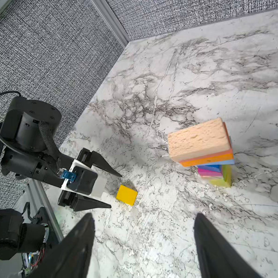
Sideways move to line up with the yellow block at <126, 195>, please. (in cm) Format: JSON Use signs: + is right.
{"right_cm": -3.6}
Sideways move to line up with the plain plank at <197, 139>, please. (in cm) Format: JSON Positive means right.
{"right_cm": 5.6}
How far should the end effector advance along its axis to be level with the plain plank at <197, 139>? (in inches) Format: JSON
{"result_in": 3.0}
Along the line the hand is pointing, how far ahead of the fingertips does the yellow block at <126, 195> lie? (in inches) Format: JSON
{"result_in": 7.4}
